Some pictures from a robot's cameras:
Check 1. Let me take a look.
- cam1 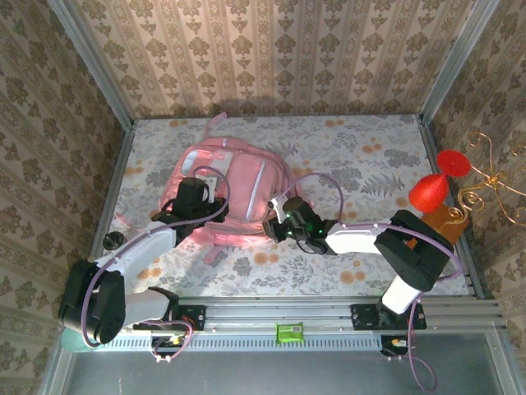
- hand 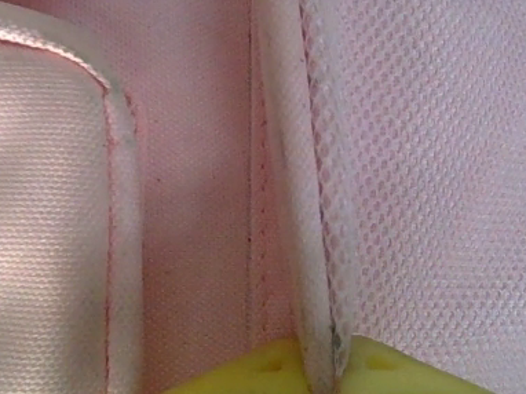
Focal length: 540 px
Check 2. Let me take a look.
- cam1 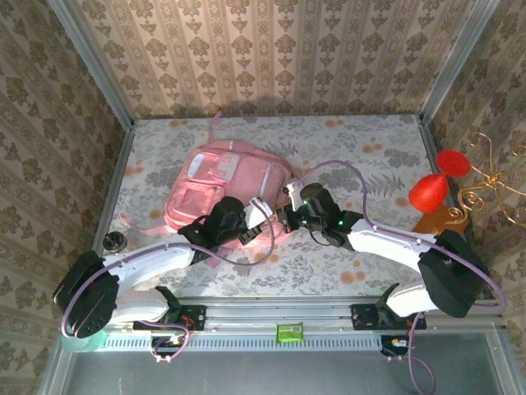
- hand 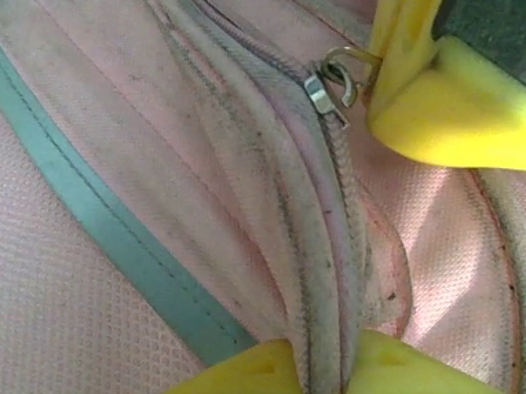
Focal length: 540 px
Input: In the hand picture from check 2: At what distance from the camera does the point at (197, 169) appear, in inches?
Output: Somewhere near 4.5 inches.
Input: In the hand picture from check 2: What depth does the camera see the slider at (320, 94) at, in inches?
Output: Depth: 3.5 inches.
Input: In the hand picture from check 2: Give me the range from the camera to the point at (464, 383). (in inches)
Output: Roughly 2.8 inches.
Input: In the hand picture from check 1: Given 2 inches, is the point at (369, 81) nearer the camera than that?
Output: Nope.
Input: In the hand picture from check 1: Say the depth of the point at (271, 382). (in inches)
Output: Roughly 3.0 inches from the viewpoint.
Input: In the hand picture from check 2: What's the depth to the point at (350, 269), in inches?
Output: 3.1 inches.
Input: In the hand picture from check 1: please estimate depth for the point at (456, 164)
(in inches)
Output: It's roughly 3.8 inches from the lens.
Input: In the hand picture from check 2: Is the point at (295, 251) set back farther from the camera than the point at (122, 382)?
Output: Nope.
